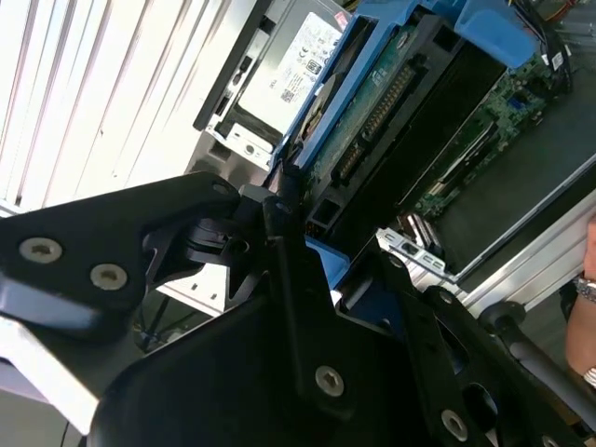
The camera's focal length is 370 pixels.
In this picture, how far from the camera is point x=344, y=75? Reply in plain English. Looking through the camera, point x=344, y=75 is about 16.8 cm away.
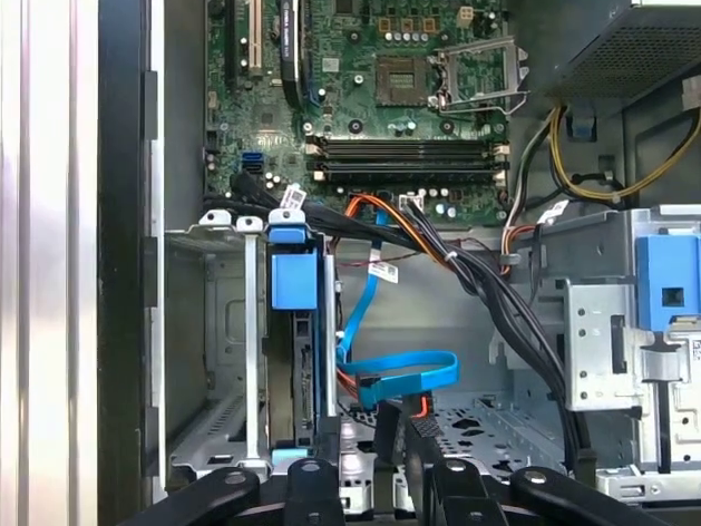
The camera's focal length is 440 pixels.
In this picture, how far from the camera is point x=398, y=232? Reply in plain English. Looking through the camera, point x=398, y=232 is about 31.0 cm away.
